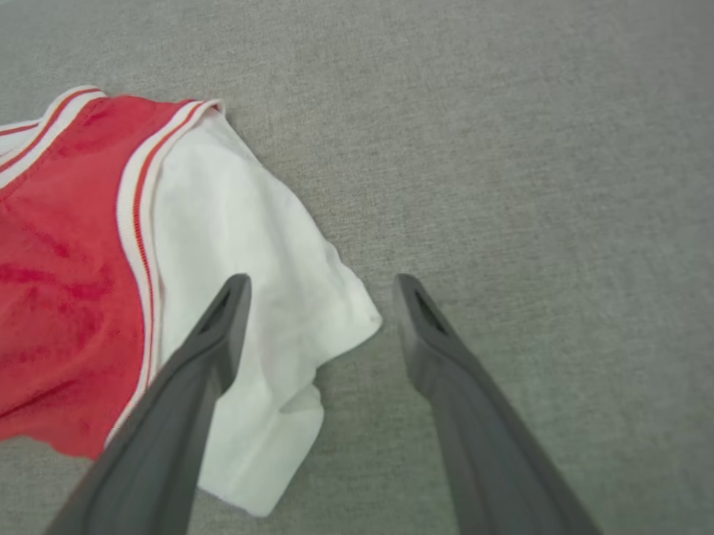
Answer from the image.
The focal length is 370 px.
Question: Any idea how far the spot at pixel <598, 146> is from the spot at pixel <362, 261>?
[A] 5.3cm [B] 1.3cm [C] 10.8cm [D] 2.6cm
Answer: C

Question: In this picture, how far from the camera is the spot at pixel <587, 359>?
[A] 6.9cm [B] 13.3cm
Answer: B

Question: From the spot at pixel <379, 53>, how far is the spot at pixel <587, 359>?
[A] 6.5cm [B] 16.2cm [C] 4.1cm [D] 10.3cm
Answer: B

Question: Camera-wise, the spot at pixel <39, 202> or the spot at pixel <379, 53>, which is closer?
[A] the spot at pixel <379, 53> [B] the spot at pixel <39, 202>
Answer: B

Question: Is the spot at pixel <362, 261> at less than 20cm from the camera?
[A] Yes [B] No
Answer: A

